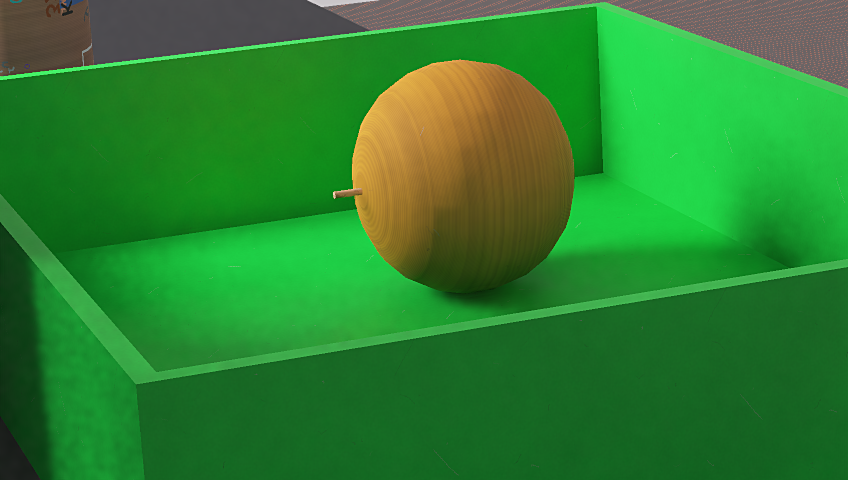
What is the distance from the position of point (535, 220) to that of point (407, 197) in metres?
0.046

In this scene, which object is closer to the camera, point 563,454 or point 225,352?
point 563,454

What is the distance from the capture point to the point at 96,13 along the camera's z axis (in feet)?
5.080

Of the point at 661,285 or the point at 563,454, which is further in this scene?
the point at 661,285

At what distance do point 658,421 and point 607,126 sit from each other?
16.44 inches

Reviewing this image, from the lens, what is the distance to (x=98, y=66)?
0.993 metres

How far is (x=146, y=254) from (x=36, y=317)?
265 millimetres

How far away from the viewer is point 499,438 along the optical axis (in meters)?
0.643

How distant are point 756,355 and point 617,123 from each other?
39.8 centimetres

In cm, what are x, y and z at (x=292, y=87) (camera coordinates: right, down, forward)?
(-5.3, -6.2, 101.9)

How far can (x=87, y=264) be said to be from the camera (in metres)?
0.982

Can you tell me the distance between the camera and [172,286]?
94.6 cm

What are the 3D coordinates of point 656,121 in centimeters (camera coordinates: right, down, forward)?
(9.4, -4.8, 101.6)

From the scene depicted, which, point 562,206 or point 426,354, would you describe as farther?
point 562,206

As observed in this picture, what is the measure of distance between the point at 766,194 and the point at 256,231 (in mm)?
212

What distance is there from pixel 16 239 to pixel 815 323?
23.7 cm

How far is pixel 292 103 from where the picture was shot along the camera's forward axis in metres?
1.021

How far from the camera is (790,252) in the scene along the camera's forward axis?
92.0 cm

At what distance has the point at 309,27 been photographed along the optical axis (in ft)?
4.795

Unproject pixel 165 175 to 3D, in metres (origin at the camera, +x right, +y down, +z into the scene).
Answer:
(-0.103, -0.026, 1.009)

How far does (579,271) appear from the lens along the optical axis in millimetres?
934
